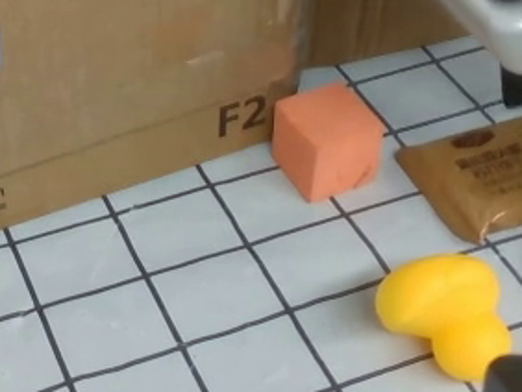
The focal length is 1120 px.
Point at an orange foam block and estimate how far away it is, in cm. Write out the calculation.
Pixel: (326, 143)
Edge pixels: (277, 159), (379, 120)
Size in the image = √((379 − 277)² + (159 − 120)²) = 109 px
Actual size ≈ 5.0 cm
Distance from the camera = focal length × actual size ÷ size in the image = 1120 × 5.0 ÷ 109 = 51.4 cm
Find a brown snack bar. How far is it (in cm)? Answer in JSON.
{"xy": [511, 174], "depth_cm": 50.4}
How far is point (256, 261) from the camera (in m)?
0.492
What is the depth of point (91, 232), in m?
0.506
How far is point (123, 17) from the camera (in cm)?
45.1
